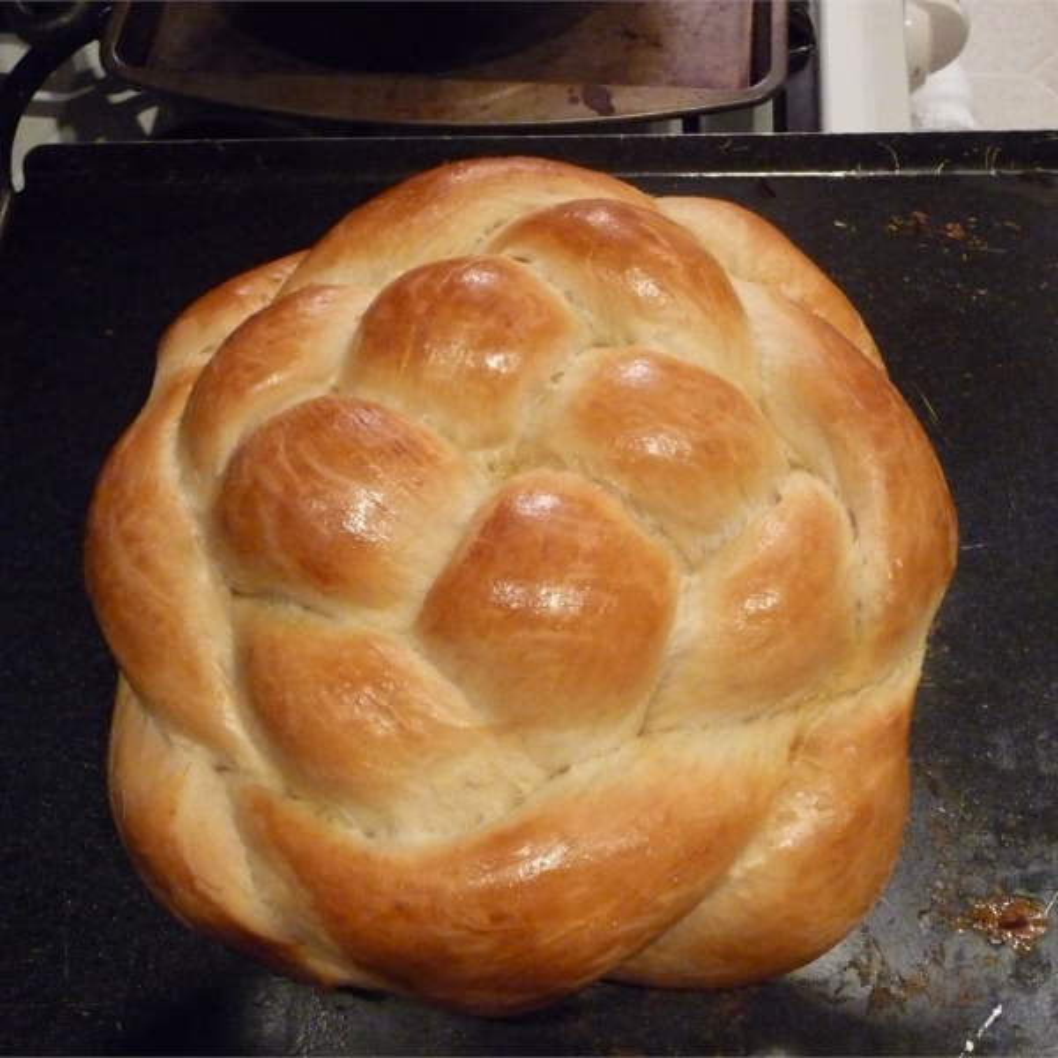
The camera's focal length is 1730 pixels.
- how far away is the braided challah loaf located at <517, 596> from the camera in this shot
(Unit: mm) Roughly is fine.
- 479 mm
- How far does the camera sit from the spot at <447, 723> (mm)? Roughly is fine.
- 482 mm
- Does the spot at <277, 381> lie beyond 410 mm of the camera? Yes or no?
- yes
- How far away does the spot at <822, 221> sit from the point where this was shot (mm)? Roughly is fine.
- 715 mm
